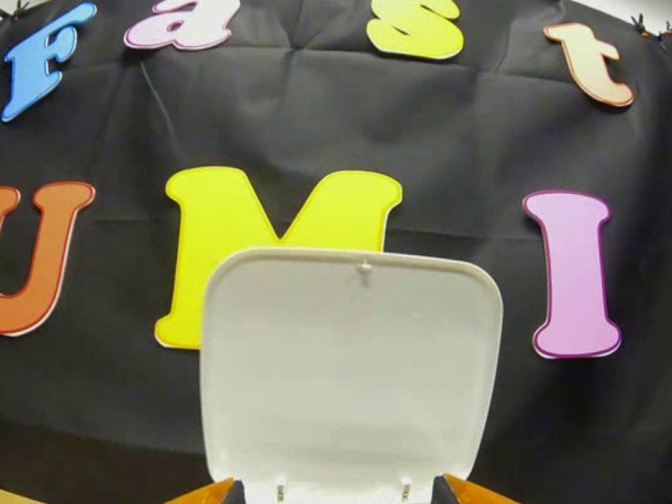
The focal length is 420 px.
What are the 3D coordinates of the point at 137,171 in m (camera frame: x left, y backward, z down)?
(0.315, -0.591, -0.157)

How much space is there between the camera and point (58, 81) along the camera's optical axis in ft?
2.030

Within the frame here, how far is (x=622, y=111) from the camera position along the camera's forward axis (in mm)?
666

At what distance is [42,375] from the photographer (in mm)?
483

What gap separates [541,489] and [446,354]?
48.8 centimetres

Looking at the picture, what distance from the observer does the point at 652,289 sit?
54.8 centimetres

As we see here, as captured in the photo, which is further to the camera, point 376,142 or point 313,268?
point 376,142

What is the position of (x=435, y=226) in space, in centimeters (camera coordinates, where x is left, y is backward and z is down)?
(-15.0, -60.6, -4.7)

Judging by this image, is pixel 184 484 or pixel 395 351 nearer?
pixel 395 351

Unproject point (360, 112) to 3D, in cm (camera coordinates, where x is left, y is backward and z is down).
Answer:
(-3.9, -65.8, -27.1)

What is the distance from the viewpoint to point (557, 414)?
51.0cm

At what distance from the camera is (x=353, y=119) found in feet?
2.143

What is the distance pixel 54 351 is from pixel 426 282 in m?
0.567

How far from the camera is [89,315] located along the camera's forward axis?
1.712 ft

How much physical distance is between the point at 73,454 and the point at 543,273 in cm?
78.3

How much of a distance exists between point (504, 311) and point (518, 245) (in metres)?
0.116

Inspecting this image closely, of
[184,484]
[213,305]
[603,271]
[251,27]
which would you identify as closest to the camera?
[213,305]

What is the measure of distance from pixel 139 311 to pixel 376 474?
0.438 metres

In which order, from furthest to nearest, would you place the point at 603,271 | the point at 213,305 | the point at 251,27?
the point at 251,27 → the point at 603,271 → the point at 213,305

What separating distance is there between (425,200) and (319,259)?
1.376 ft

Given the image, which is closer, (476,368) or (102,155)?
(476,368)

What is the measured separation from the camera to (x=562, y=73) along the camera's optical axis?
0.698 meters

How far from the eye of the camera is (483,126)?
63.4 centimetres
